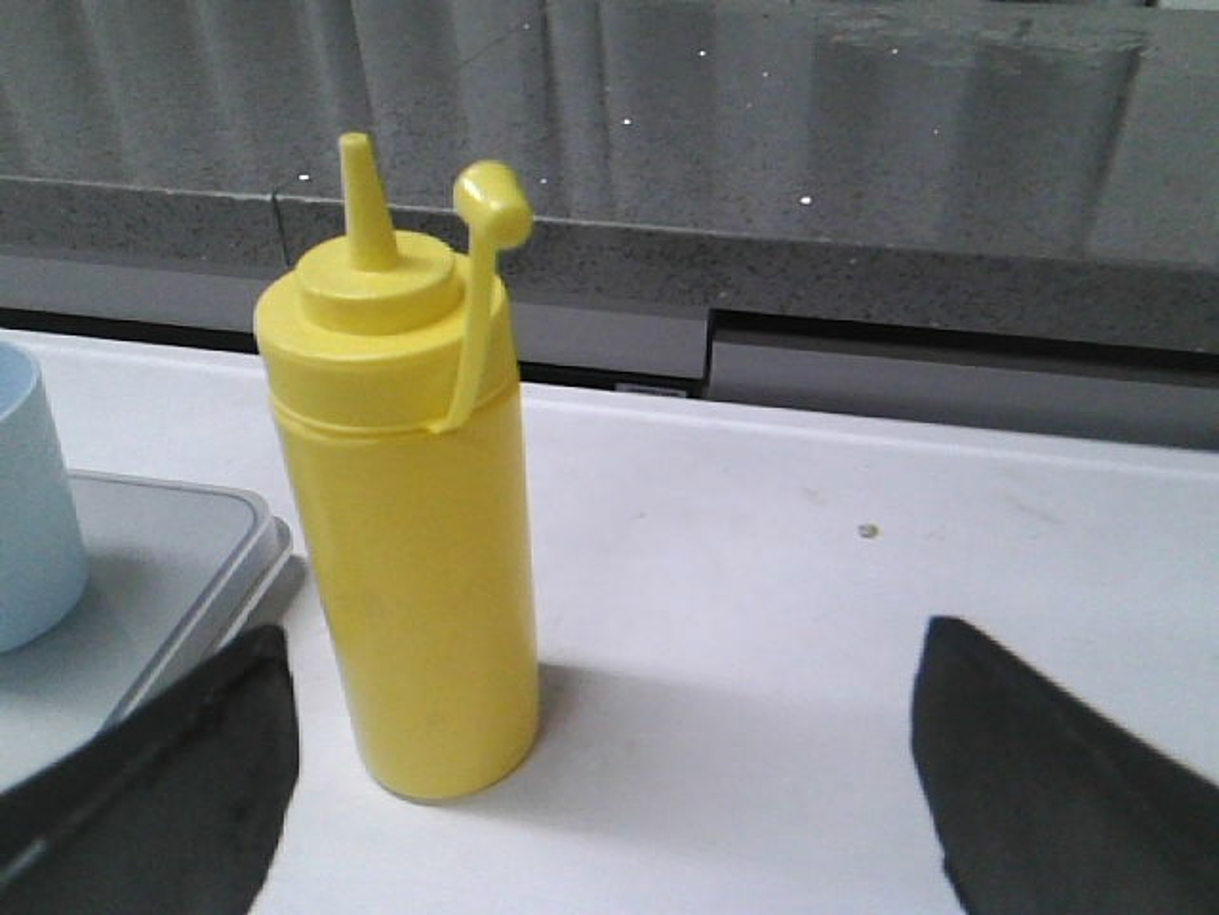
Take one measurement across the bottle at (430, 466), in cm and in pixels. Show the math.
Real size ≈ 5.6 cm
Edge pixels: (288, 468), (522, 465)
Apparent size = sqrt((522 - 288)^2 + (468 - 465)^2) = 234 px
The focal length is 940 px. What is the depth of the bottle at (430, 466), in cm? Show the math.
Distance = focal length * real size / apparent size = 940 * 5.6 / 234 = 22.5 cm
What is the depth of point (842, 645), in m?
0.35
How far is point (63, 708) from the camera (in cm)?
28.7
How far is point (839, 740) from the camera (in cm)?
32.0
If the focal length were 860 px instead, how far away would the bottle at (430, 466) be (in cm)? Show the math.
Distance = focal length * real size / apparent size = 860 * 5.6 / 234 = 20.6 cm
